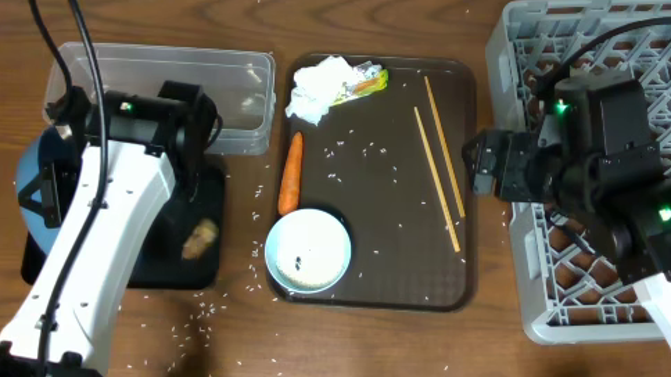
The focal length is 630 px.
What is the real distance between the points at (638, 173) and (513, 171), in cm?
13.2
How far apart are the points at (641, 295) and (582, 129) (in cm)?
13.3
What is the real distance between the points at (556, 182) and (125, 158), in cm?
36.6
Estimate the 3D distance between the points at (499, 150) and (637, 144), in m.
0.153
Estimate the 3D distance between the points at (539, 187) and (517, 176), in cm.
2.8
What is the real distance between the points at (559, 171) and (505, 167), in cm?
5.4
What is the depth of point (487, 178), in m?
0.630
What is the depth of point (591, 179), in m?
0.518
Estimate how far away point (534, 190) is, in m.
0.601
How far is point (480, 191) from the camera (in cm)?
63.3
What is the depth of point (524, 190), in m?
0.613
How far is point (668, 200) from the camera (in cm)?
44.5
